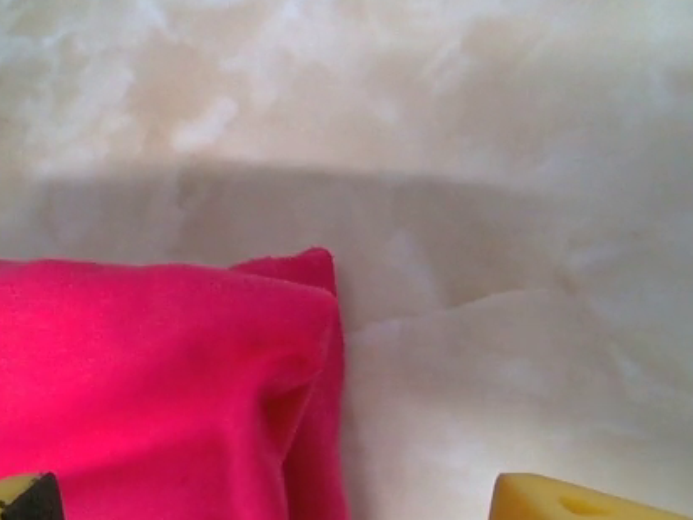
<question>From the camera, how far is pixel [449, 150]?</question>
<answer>192 mm.</answer>
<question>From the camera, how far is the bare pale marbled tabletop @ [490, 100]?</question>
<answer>192 mm.</answer>
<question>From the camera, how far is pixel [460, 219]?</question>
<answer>184 mm.</answer>
